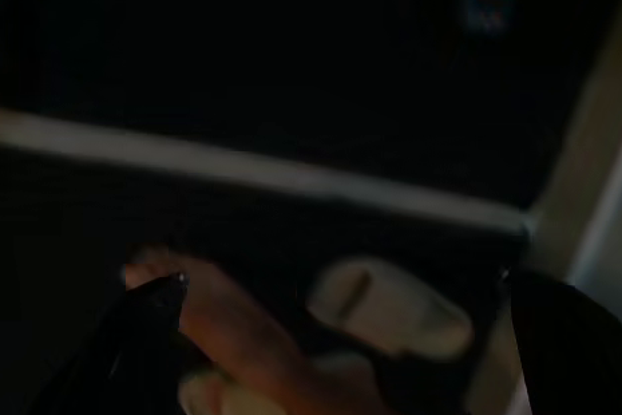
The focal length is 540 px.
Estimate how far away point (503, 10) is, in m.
0.576
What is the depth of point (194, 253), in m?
0.583
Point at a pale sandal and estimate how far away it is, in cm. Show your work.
Pixel: (385, 313)
Edge pixels: (373, 351), (412, 274)
Size in pixels = √((412 - 373)² + (351 - 274)²) = 86 px
Real size ≈ 9.9 cm
Depth = focal length · real size / size in pixels = 540 · 9.9 / 86 = 62.2 cm
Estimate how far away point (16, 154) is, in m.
0.516
